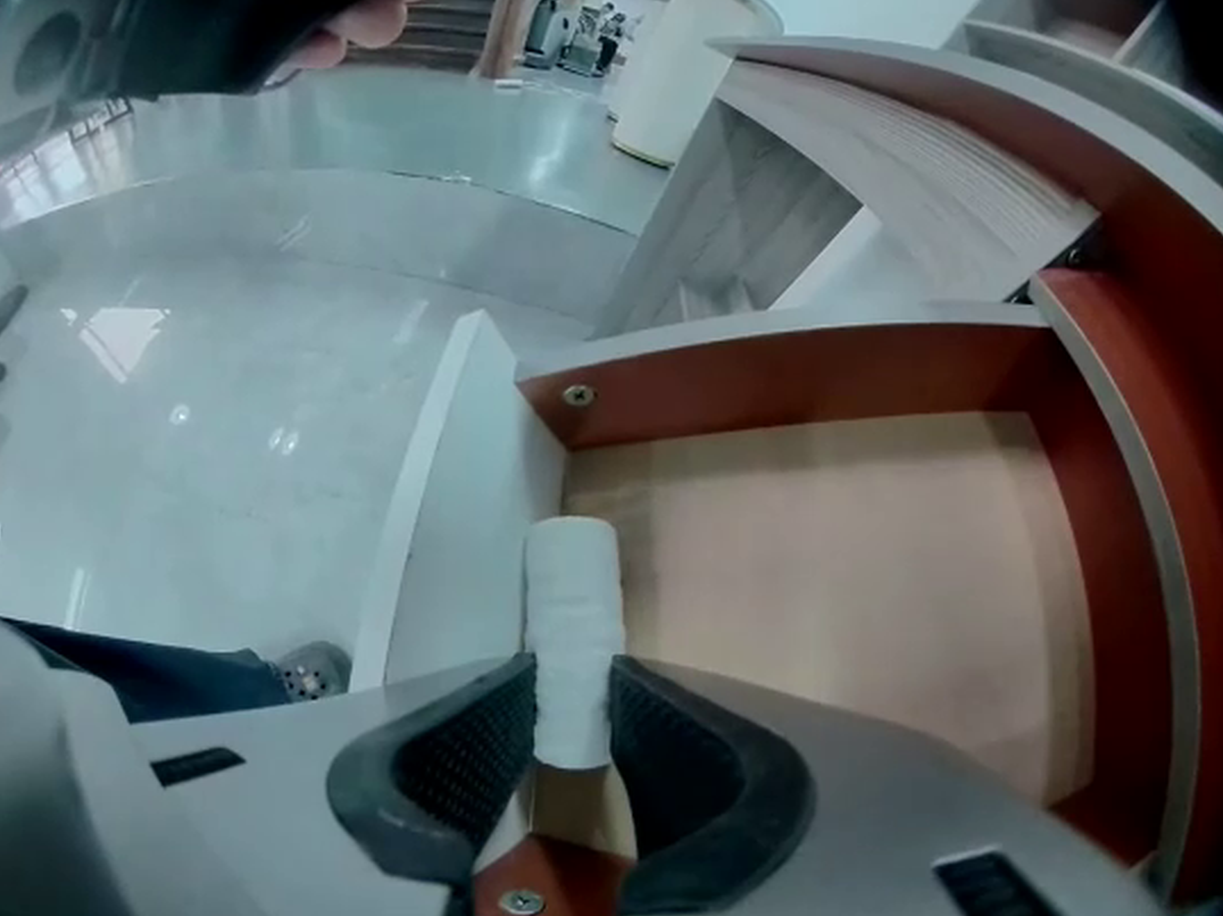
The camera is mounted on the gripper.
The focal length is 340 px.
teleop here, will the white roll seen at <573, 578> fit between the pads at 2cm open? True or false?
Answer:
False
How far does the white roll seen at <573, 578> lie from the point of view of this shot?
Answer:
Around 11.3cm
